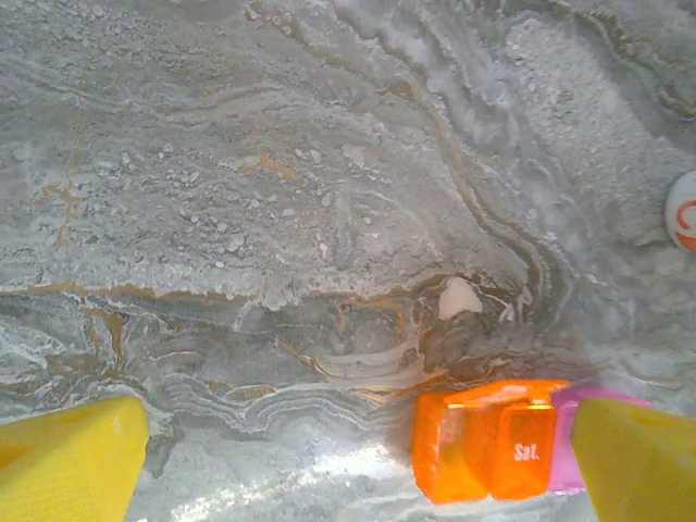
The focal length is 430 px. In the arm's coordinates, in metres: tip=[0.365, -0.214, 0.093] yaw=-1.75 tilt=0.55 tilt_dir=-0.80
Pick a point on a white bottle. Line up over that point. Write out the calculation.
White bottle: at (678, 209)
Where the gripper would land: (292, 351)
Error right in the image ~ 0.196 m
Error up in the image ~ 0.061 m
Image right, in the arm's axes = (cos(yaw), sin(yaw)) = (cos(-1.75), sin(-1.75)) = (-0.178, -0.984)
Image up, in the arm's axes = (-sin(yaw), cos(yaw)) = (0.984, -0.178)
Move = error right * image right + error up * image up = 0.196 * (-0.178, -0.984) + 0.061 * (0.984, -0.178) = (0.025, -0.204) m
Goal = tip + move = (0.365, -0.214) + (0.025, -0.204) = (0.390, -0.418) m
Distance to move = sqrt(0.025**2 + (-0.204)**2) = 0.206 m
Lined up before moving (within 0.02 m)? 0.206 >= 0.02, so no
